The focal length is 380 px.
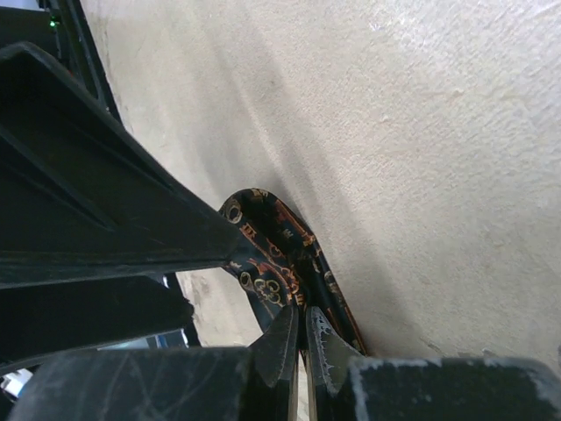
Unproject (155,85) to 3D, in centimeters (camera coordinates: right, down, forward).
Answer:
(-8.7, -8.8, 27.4)

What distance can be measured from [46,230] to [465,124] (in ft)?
0.368

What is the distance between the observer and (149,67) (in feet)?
0.907

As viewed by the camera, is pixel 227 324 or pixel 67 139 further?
pixel 227 324

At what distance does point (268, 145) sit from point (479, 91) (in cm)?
9.7

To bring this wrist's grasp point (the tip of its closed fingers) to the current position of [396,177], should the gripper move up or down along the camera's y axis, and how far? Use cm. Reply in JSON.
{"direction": "up", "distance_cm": 4.8}

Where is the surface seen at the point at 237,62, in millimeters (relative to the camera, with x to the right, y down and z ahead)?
(-20, -69, 181)

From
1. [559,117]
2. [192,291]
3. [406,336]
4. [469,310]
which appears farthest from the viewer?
[192,291]

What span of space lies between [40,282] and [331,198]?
9.4 cm

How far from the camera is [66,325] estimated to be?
0.539 ft

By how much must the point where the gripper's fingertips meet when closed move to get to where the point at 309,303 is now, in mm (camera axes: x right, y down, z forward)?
(3, -1, 4)

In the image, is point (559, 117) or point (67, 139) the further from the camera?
point (67, 139)

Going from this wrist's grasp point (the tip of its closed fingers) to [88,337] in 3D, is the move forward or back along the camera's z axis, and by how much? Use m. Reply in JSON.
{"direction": "forward", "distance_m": 0.020}

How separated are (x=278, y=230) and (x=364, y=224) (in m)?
0.040

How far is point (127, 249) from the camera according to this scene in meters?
0.108

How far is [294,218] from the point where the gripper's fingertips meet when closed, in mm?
37

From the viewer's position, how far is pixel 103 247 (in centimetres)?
10.5

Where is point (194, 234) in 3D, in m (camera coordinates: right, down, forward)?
(-0.026, 0.007, 0.118)

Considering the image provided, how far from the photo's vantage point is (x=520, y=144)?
0.086 m

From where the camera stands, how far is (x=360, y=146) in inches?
5.02

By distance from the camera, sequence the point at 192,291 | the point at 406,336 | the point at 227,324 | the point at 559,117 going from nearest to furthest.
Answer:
1. the point at 559,117
2. the point at 406,336
3. the point at 227,324
4. the point at 192,291

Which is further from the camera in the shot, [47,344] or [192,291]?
[192,291]

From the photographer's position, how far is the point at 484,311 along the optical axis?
101 mm

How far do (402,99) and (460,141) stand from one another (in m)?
0.022

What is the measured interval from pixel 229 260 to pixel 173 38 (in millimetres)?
172

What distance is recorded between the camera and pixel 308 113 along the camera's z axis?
0.146 meters

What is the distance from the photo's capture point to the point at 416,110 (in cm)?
10.7
